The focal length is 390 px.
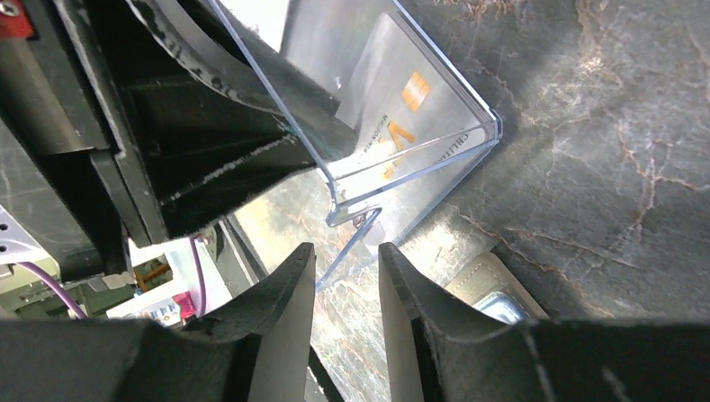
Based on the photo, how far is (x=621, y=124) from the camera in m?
0.09

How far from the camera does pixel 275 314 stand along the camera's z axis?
0.259 feet

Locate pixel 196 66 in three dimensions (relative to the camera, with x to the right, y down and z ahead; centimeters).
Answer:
(-3.6, -3.1, 8.8)

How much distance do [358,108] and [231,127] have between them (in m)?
0.06

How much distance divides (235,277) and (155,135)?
0.34 meters

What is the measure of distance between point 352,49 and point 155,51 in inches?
3.30

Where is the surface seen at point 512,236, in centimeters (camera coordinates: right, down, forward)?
(5.0, 1.1, 12.5)

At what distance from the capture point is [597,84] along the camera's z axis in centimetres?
9.2

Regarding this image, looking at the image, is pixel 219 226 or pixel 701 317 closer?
pixel 701 317

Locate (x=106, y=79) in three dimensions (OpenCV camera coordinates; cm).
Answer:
(-4.9, -2.4, 7.5)

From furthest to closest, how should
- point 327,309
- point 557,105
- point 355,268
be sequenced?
point 327,309 → point 355,268 → point 557,105

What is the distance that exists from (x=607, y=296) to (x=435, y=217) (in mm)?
62

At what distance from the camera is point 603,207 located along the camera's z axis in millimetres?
100

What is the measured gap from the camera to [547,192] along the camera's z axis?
11.1 cm

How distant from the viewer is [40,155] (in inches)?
3.08

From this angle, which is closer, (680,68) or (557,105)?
(680,68)

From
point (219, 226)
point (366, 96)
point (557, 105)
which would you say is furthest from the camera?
point (219, 226)

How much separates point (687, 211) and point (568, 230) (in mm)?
28

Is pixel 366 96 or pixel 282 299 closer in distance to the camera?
pixel 282 299

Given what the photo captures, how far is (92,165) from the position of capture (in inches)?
3.74

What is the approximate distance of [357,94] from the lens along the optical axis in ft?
0.51

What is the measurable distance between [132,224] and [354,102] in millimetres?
92

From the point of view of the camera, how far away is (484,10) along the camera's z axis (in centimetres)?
10.8
